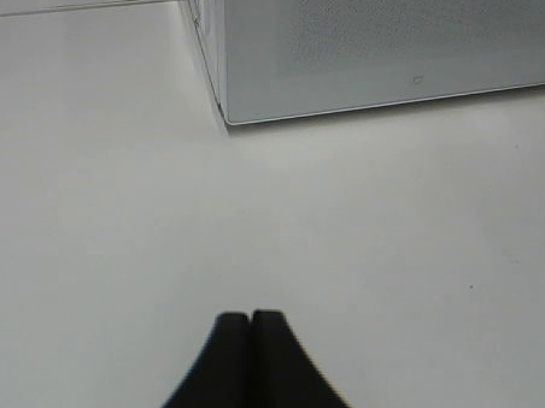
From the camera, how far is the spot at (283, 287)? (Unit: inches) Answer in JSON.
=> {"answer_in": 16}
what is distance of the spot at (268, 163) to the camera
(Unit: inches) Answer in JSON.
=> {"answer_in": 19}
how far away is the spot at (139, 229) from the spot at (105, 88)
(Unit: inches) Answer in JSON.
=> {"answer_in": 7}
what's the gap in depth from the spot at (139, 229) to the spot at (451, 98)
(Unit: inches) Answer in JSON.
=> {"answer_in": 4}
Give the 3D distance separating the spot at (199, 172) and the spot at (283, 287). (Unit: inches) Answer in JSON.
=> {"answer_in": 5}
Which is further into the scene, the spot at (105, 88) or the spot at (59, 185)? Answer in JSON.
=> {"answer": "spot at (105, 88)"}
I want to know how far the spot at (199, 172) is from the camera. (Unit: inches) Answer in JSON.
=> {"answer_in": 19}
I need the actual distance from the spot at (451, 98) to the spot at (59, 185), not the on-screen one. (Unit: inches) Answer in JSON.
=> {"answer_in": 14}
